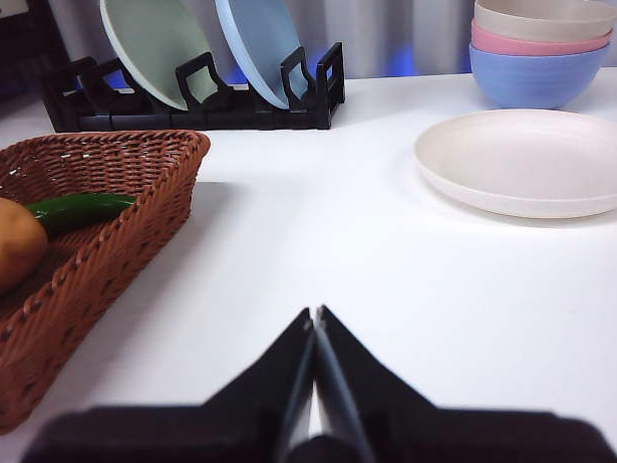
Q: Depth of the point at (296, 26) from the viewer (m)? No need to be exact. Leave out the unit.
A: 0.75
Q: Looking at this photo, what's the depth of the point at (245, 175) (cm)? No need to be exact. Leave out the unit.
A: 48
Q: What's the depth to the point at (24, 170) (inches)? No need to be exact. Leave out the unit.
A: 16
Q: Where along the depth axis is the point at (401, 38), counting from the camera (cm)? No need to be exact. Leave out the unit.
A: 73
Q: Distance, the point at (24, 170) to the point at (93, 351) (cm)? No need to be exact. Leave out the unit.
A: 22
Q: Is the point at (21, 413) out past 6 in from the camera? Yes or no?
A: Yes
